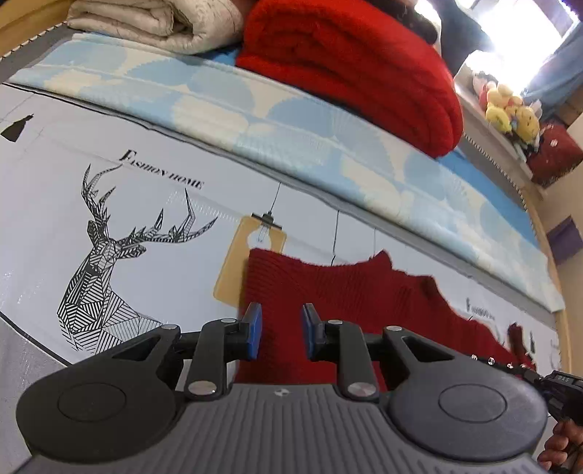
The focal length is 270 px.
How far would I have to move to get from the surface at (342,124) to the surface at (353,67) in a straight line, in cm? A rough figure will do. 13cm.
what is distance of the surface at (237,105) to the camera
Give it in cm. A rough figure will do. 43cm.
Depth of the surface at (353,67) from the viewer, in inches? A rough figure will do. 18in.
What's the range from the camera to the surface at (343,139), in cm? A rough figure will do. 49cm.
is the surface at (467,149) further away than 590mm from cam Yes.
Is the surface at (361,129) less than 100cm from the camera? Yes.
